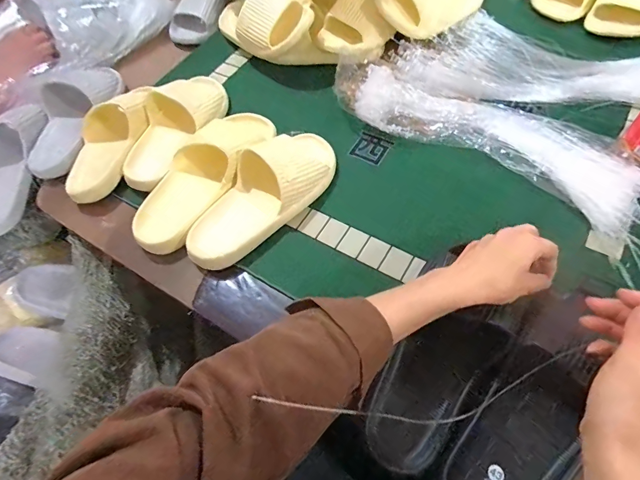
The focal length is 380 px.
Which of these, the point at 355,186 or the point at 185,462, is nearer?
the point at 185,462

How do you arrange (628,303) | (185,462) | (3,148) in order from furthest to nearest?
(3,148), (628,303), (185,462)

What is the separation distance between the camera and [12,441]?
476 mm

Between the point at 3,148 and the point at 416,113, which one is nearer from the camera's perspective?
the point at 416,113

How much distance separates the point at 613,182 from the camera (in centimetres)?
46.0

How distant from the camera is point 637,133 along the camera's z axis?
18.66 inches

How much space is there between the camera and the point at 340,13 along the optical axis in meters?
0.670

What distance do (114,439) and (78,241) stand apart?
428 mm

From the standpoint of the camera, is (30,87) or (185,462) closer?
(185,462)

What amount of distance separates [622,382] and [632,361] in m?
0.017

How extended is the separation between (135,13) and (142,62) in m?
0.097

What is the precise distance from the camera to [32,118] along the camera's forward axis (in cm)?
68.0

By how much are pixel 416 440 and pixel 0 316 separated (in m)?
0.690

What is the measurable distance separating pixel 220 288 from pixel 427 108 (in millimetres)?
400

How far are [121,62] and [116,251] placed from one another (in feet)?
1.653

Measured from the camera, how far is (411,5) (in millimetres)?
632

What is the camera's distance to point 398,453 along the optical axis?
0.346 meters

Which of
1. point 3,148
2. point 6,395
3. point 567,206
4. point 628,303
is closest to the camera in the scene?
point 628,303

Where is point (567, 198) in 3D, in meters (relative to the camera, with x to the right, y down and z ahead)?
(0.319, -0.053, 0.479)

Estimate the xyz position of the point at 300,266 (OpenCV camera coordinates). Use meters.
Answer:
(-0.026, 0.035, 0.490)

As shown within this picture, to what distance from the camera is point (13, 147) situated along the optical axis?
646mm

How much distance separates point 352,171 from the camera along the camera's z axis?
1.849ft

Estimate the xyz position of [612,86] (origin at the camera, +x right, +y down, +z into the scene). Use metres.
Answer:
(0.451, -0.236, 0.572)
